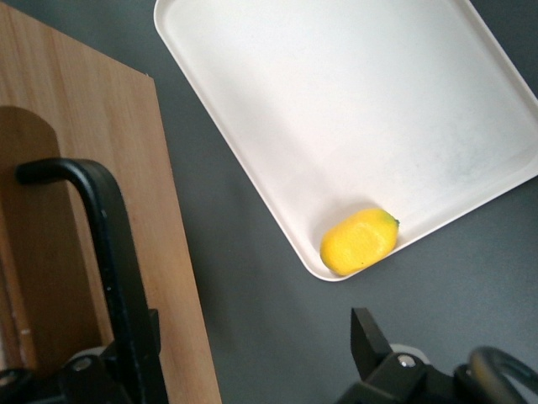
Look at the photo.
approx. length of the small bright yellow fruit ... 8.1 centimetres
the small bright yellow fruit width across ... 4.9 centimetres
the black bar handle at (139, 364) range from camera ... 10.5 centimetres
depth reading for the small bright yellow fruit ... 30.6 centimetres
